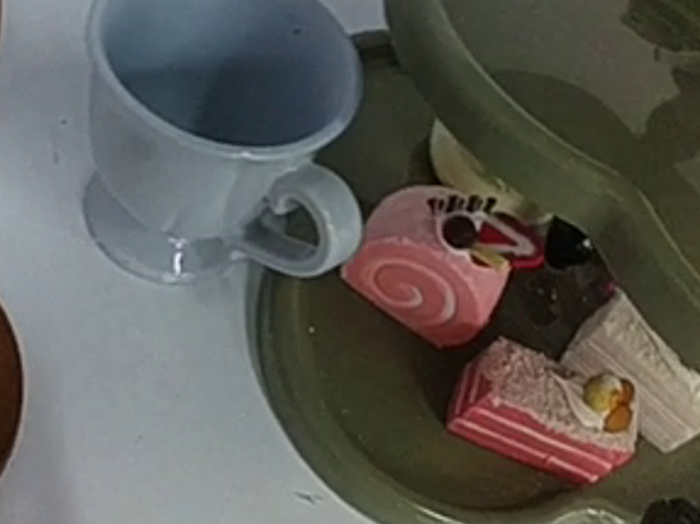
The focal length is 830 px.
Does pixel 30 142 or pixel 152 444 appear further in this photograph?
pixel 30 142

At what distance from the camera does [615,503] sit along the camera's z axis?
0.309 metres

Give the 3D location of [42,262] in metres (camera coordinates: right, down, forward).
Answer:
(-0.112, 0.002, 0.289)

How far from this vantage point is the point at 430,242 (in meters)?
0.297

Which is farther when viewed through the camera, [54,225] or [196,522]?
[54,225]

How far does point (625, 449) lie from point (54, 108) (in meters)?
0.263

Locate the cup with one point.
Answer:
(213, 110)

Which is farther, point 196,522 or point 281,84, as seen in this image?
point 281,84

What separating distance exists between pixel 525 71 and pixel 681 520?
165mm

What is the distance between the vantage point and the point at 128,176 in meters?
0.252

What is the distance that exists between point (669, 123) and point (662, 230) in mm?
57

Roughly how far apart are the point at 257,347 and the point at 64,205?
91mm

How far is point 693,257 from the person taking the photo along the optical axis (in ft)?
0.706

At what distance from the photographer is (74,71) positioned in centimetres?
33.7

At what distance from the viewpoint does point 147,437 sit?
271mm

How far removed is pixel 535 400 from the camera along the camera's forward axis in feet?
0.960

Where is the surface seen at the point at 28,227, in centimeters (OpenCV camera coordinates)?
(-12.0, -1.1, 29.3)

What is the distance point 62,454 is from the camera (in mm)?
256
